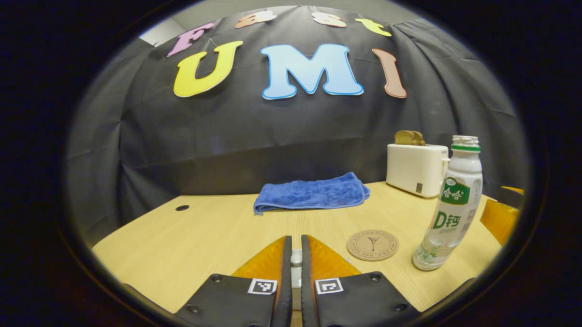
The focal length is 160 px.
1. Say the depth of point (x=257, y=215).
41.2cm
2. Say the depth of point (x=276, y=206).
43.1cm
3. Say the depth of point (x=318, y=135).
54.3cm
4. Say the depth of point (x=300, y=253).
9.8cm
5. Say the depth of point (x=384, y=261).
16.4cm
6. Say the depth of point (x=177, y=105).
50.3cm
